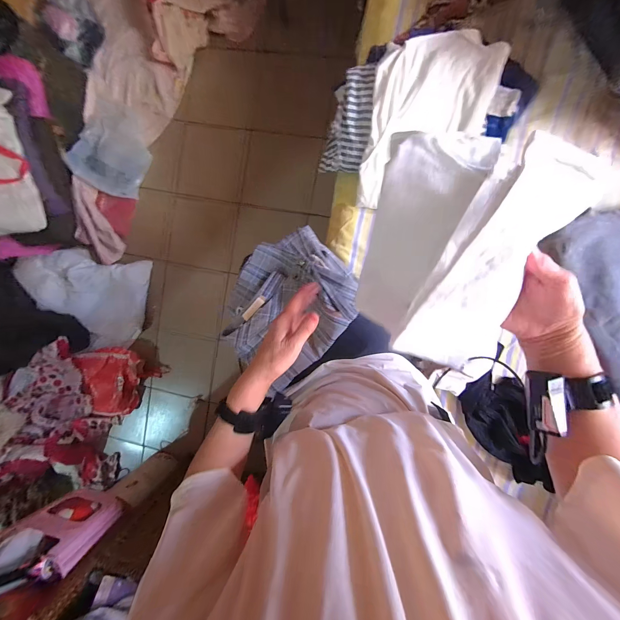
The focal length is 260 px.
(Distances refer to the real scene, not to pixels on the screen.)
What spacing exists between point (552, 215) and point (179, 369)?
1364 millimetres

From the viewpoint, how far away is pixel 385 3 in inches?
21.84

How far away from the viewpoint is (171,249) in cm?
115.2

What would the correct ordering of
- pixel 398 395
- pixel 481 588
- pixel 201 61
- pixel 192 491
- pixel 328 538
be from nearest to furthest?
pixel 481 588 < pixel 328 538 < pixel 192 491 < pixel 398 395 < pixel 201 61

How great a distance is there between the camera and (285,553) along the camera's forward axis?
22.0 centimetres

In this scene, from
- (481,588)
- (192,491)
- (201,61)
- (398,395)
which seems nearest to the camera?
(481,588)

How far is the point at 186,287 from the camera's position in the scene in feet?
3.953

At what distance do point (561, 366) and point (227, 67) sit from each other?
144.4cm

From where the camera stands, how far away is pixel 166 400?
4.035 feet

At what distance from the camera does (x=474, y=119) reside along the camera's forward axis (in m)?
0.493

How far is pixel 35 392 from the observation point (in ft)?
3.747

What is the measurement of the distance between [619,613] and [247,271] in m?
0.607

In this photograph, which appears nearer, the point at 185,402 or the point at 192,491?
the point at 192,491

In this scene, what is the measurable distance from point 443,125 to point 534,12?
0.915ft

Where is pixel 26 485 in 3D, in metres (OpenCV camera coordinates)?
(-1.218, 0.754, 1.128)

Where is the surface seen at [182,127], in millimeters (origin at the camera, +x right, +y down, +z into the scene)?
(-515, -739, 1063)

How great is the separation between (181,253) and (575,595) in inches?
51.99

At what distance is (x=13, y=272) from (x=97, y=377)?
539 millimetres

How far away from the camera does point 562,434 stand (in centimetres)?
29.1

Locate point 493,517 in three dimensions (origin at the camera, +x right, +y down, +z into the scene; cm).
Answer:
(16.9, 19.1, 24.1)

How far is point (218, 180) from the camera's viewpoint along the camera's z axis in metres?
1.166

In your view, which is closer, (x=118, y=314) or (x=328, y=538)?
(x=328, y=538)

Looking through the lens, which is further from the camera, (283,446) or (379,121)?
(379,121)
